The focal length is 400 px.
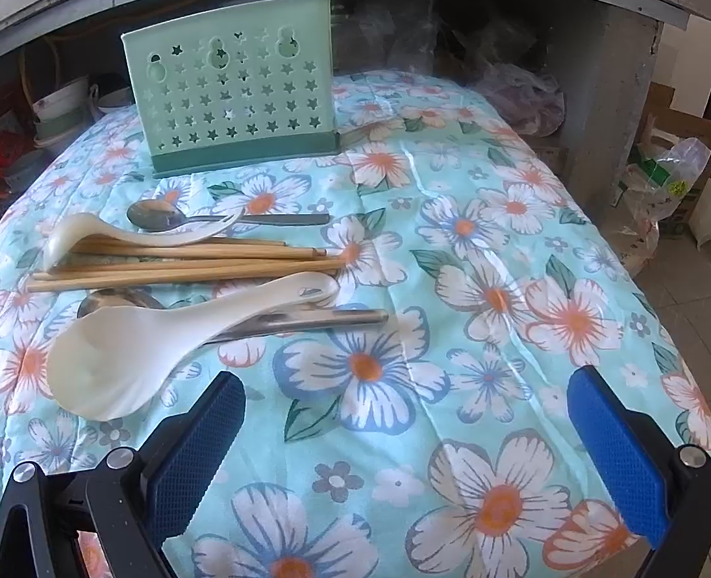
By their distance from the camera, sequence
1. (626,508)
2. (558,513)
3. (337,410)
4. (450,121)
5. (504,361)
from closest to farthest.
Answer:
(626,508) → (558,513) → (337,410) → (504,361) → (450,121)

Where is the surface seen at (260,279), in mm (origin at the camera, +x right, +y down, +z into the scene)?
(-55, -5, 227)

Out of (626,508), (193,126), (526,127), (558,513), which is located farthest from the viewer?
(526,127)

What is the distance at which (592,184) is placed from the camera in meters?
0.662

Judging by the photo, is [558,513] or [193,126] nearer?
[558,513]

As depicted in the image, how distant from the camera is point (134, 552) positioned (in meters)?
0.047

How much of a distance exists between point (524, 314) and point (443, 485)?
114 millimetres

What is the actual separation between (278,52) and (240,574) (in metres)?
0.327

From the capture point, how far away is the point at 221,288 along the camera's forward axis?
0.734 feet

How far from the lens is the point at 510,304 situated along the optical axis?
216 mm

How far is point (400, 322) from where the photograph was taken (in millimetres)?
201

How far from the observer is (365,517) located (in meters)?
0.129

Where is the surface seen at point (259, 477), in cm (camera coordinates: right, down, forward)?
(-3.9, 7.3, 14.1)

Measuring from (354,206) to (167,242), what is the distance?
13.1 cm

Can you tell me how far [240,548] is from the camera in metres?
0.118

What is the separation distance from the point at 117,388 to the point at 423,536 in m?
0.156

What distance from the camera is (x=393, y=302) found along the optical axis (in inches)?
8.20

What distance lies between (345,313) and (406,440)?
71 mm

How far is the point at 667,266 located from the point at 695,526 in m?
1.257

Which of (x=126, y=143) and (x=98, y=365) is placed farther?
(x=126, y=143)

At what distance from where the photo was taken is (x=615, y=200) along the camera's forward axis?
0.733m

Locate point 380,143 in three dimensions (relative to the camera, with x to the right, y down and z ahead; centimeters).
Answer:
(2.0, -12.8, 33.8)
